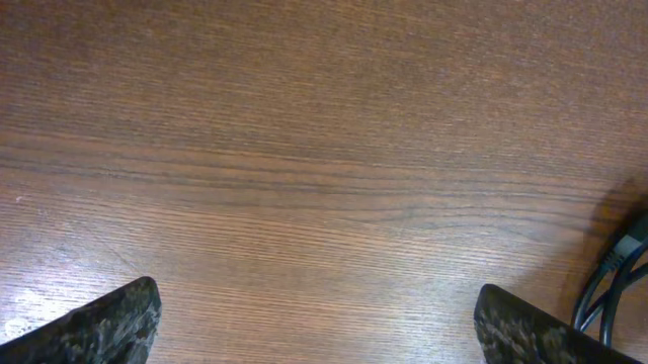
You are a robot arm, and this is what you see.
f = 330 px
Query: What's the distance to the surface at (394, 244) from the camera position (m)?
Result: Depth: 0.20 m.
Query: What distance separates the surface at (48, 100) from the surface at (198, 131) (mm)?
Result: It's about 79 mm.
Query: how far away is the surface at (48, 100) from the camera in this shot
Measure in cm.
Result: It's roughly 17 cm from the lens.
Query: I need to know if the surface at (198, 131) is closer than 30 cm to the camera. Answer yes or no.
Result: Yes.
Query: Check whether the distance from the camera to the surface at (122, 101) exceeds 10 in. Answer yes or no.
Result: No.
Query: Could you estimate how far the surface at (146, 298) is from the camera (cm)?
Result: Its depth is about 9 cm.
